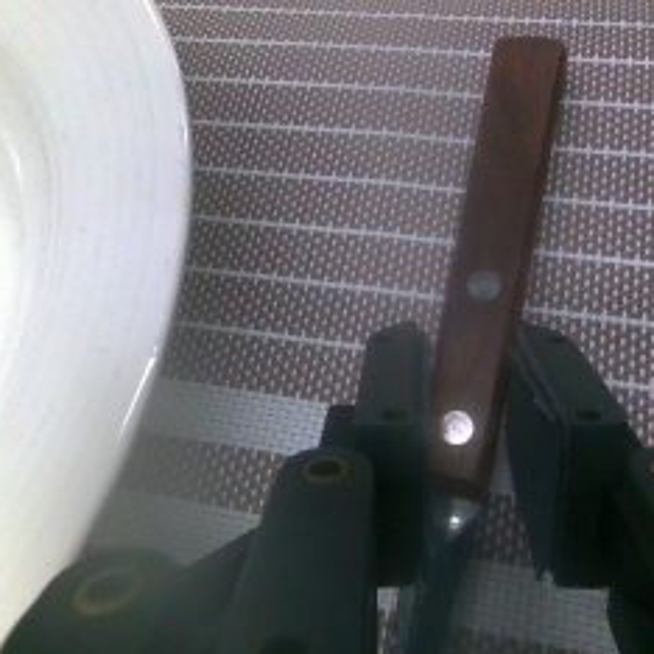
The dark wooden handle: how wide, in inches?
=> 0.5in
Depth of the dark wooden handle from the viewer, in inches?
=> 5.0in
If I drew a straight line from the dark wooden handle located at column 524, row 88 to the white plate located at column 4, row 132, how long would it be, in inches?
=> 4.4in
